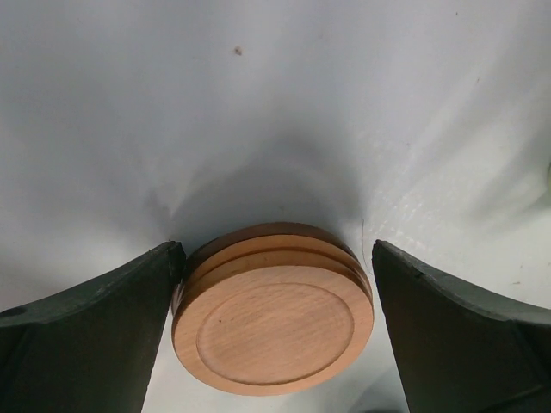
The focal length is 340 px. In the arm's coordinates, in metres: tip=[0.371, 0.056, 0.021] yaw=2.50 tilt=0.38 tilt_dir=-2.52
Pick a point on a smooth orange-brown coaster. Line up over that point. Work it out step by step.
Smooth orange-brown coaster: pixel (274, 311)
Spot straight below the gripper: (274, 249)
Error right in the picture ~ -0.002 m
Error up in the picture ~ -0.017 m
Picture right, in the arm's axes = (cos(yaw), sin(yaw)) = (cos(2.50), sin(2.50)) = (-0.801, 0.598)
Picture up, in the arm's axes = (-sin(yaw), cos(yaw)) = (-0.598, -0.801)
Move = error right * picture right + error up * picture up = -0.002 * (-0.801, 0.598) + (-0.017) * (-0.598, -0.801) = (0.012, 0.012) m
Goal = tip + move = (0.371, 0.056) + (0.012, 0.012) = (0.383, 0.068) m
Distance to move = sqrt(0.012**2 + 0.012**2) = 0.017 m
Lined up before the move (within 0.02 m)? 0.017 < 0.02, so yes
